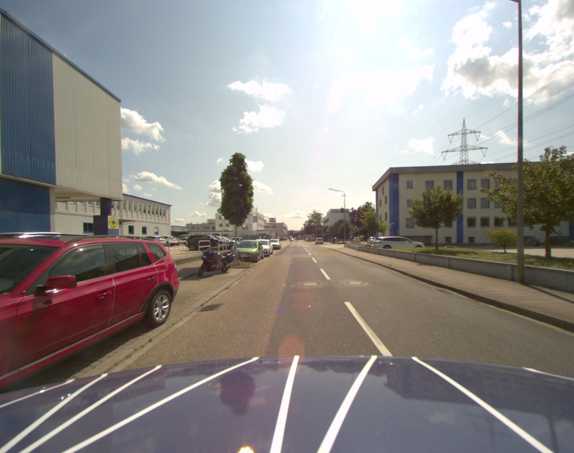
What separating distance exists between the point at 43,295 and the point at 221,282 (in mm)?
6784

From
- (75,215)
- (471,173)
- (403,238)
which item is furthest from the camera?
(471,173)

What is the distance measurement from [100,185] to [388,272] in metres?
16.5

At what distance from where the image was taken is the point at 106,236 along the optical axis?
582 inches

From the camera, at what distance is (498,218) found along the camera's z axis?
40.8 meters

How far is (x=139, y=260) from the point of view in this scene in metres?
4.06

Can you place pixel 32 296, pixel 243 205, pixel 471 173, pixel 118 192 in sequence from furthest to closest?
pixel 471 173
pixel 118 192
pixel 243 205
pixel 32 296

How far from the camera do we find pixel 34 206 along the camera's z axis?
1109 centimetres

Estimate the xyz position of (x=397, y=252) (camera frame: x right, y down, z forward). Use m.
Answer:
(7.62, 1.79, 15.32)

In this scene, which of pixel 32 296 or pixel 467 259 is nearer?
pixel 32 296

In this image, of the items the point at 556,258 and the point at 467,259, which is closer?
the point at 556,258

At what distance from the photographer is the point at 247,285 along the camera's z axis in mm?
8486

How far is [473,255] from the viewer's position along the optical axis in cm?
850

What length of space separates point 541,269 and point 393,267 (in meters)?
4.63

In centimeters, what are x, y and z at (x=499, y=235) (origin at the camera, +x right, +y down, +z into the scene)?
(1091, 45, 1126)

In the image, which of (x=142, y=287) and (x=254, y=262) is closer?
(x=142, y=287)

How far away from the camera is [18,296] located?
2.33 metres

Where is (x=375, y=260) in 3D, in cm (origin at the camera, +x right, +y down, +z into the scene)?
(503, 194, 1268)

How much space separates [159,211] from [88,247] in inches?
1719

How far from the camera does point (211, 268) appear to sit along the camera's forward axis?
9646 mm

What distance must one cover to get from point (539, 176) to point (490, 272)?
441cm

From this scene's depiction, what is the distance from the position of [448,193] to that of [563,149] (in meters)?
4.86

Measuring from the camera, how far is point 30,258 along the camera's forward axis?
2.77m
